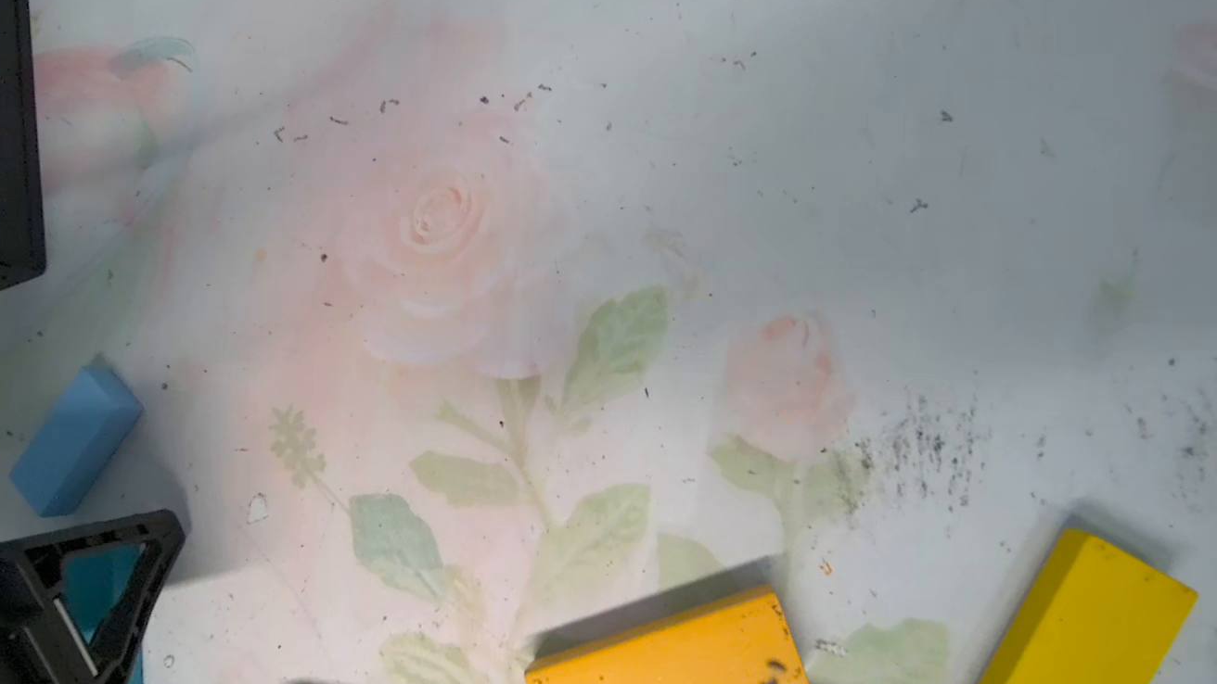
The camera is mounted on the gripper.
How broad is the light blue block at x=96, y=414 in centimeters? A rough figure will do.
3

